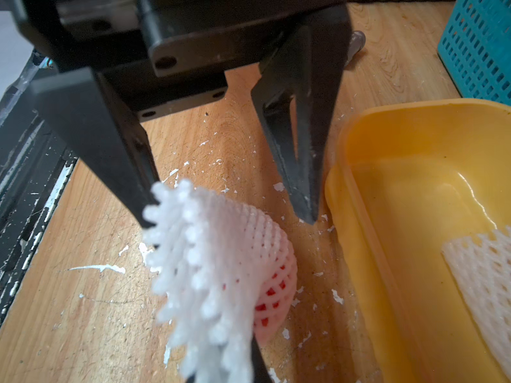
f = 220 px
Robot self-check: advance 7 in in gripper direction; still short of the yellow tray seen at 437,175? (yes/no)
No.
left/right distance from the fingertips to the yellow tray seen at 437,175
I'd say 20.7 cm right.
